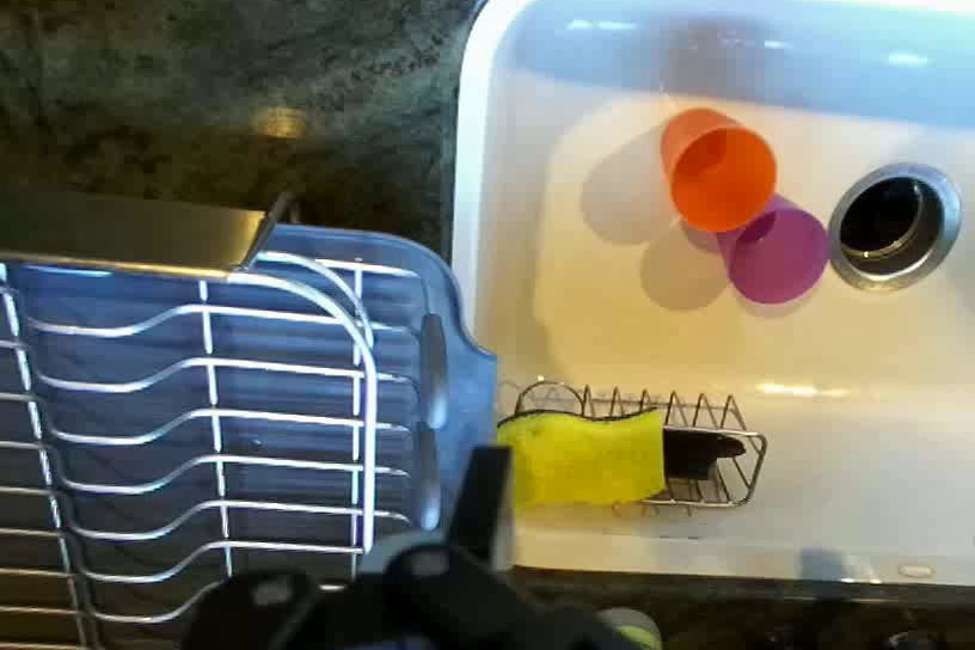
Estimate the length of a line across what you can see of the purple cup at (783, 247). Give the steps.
Actual size: about 7.7 cm
Endpoints: (731, 282), (821, 223)
Size in the image = sqrt((821 - 731)^2 + (282 - 223)^2) = 108 px
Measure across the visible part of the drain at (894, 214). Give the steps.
Actual size: about 10.2 cm
Endpoints: (894, 165), (894, 289)
Size in the image = 289 - 165 = 124 px
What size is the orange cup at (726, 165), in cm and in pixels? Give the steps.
Actual size: about 7.5 cm
Endpoints: (668, 180), (772, 154)
Size in the image = sqrt((772 - 668)^2 + (180 - 154)^2) = 107 px
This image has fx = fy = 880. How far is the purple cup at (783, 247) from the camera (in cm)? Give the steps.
Depth = focal length * actual size / size in the image = 880 * 7.7 / 108 = 62.7 cm
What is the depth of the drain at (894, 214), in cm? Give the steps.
Depth = focal length * actual size / size in the image = 880 * 10.2 / 124 = 72.4 cm
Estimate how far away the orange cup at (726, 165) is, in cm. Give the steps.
Depth = focal length * actual size / size in the image = 880 * 7.5 / 107 = 61.7 cm
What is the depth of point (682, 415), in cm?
75.0
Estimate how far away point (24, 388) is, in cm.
46.0
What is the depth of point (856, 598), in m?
0.604
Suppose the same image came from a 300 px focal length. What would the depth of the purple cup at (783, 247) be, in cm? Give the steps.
Depth = focal length * actual size / size in the image = 300 * 7.7 / 108 = 21.4 cm
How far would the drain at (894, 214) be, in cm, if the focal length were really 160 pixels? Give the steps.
Depth = focal length * actual size / size in the image = 160 * 10.2 / 124 = 13.2 cm
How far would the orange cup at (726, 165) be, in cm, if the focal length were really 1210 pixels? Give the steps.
Depth = focal length * actual size / size in the image = 1210 * 7.5 / 107 = 84.8 cm
